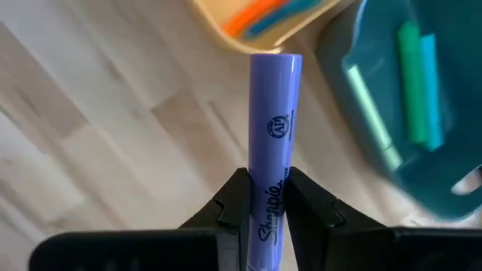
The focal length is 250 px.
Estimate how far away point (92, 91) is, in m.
0.20
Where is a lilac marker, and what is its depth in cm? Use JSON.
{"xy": [275, 68], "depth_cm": 7.9}
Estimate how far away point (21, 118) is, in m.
0.19
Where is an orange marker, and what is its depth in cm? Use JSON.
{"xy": [246, 17], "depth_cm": 20.7}
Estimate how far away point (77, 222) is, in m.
0.21
